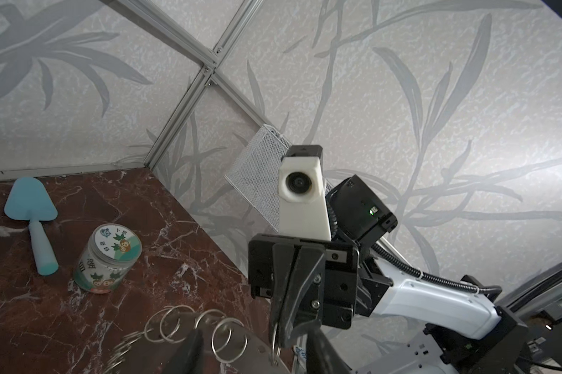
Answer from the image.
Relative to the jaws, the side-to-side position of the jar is 23.5 cm to the left.
